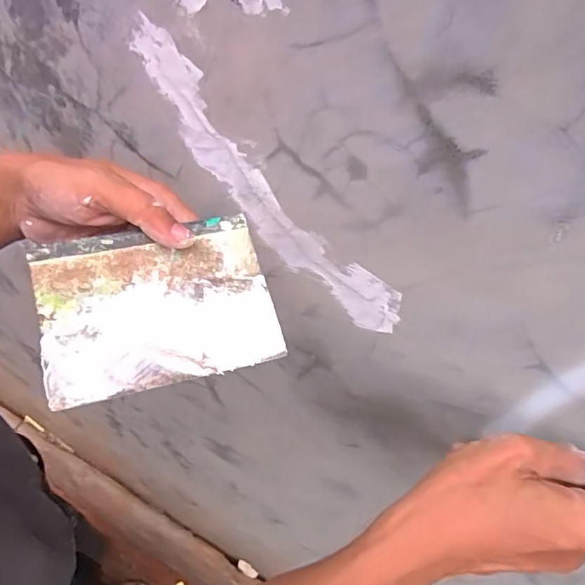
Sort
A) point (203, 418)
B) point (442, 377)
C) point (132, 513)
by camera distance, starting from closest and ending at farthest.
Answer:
point (442, 377) → point (203, 418) → point (132, 513)

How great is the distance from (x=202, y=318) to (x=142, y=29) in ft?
0.497

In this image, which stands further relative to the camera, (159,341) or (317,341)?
(317,341)

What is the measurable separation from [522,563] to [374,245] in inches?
6.81

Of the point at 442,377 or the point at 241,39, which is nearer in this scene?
the point at 241,39

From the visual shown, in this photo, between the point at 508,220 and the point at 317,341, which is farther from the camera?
the point at 317,341

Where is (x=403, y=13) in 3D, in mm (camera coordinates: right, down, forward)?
(42, -106, 209)

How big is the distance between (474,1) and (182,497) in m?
0.967

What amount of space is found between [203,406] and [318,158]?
1.330ft

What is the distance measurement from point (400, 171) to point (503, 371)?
138 mm

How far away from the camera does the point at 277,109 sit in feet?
0.896

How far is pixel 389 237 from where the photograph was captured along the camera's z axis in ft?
0.964

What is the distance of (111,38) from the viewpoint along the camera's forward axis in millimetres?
299

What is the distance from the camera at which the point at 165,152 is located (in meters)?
0.342

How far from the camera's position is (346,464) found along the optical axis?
1.736ft

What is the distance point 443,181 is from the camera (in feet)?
0.829

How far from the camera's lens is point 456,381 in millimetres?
348

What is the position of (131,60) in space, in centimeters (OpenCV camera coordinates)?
(-8.8, -12.7, 30.2)

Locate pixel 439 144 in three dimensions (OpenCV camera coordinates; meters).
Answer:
(0.064, -0.065, 0.240)

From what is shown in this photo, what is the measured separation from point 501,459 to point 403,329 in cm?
9.9

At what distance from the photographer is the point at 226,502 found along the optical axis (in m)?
0.853

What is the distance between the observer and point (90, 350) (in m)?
0.271

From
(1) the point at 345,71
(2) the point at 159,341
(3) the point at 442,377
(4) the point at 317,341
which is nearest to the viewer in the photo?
(1) the point at 345,71
